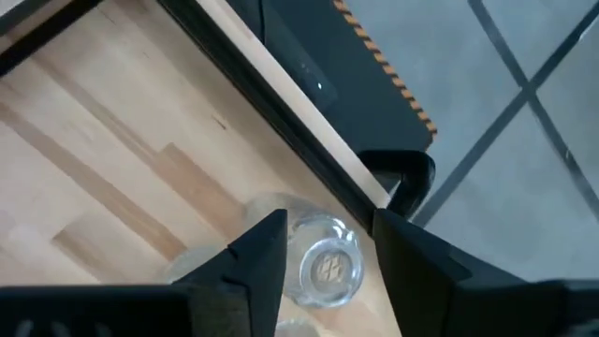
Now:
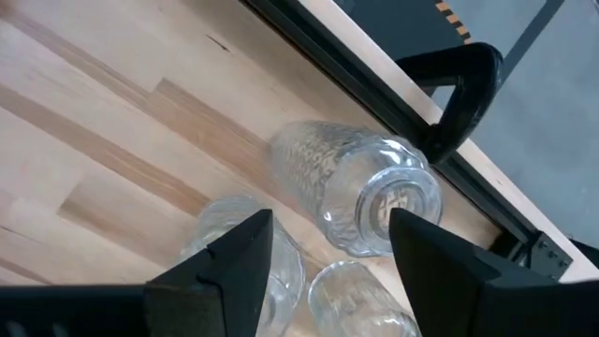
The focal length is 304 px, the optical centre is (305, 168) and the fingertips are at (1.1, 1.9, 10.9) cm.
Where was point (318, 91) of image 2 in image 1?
[293, 171]
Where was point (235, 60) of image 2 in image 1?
[230, 137]
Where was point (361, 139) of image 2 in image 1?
[315, 215]
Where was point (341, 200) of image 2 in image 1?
[294, 258]
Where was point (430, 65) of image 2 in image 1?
[382, 160]
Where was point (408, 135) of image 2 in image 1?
[359, 213]
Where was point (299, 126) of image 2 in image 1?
[273, 197]
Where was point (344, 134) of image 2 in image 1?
[305, 209]
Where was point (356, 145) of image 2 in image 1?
[310, 219]
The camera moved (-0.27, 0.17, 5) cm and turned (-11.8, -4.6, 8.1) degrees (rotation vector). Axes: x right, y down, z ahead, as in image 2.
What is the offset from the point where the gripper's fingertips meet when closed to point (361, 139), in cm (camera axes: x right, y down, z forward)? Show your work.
In image 1: (315, 215)
Lens distortion: small
Corrected for the turn = (315, 215) rotated by (11.8, 4.6, -8.1) degrees = (341, 149)
Parallax in x = 341 − 361 = -20 px
Pixels from centre = 341 − 305 = 36 px
Depth = (focal length × move right − pixels from centre × move ahead) / parallax = (304 × (-0.27) − 36 × 5) / (-20) = (-82.08 − 180) / (-20) = -262.08 / (-20) = 13.1 cm
Right of the camera = (x − centre x) × depth / focal length = (361 − 305) × 13.1 / 304 = 2.4 cm
Down from the camera = (y − centre y) × depth / focal length = (139 − 168) × 13.1 / 304 = -1.2 cm
Offset = (right, down, depth) − fingertips = (2.4, -1.2, 13.1) − (1.1, 1.9, 10.9) = (1.3, -3.1, 2.2) cm
Between the fingers? no
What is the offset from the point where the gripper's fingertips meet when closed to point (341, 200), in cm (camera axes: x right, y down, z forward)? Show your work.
In image 1: (294, 258)
Lens distortion: small
Corrected for the turn = (294, 258) rotated by (11.8, 4.6, -8.1) degrees = (326, 192)
Parallax in x = 326 − 341 = -15 px
Pixels from centre = 326 − 305 = 21 px
Depth = (focal length × move right − pixels from centre × move ahead) / parallax = (304 × (-0.27) − 21 × 5) / (-15) = (-82.08 − 105) / (-15) = -187.08 / (-15) = 12.5 cm
Right of the camera = (x − centre x) × depth / focal length = (341 − 305) × 12.5 / 304 = 1.5 cm
Down from the camera = (y − centre y) × depth / focal length = (200 − 168) × 12.5 / 304 = 1.3 cm
Offset = (right, down, depth) − fingertips = (1.5, 1.3, 12.5) − (1.1, 1.9, 10.9) = (0.4, -0.6, 1.6) cm
Between the fingers? no
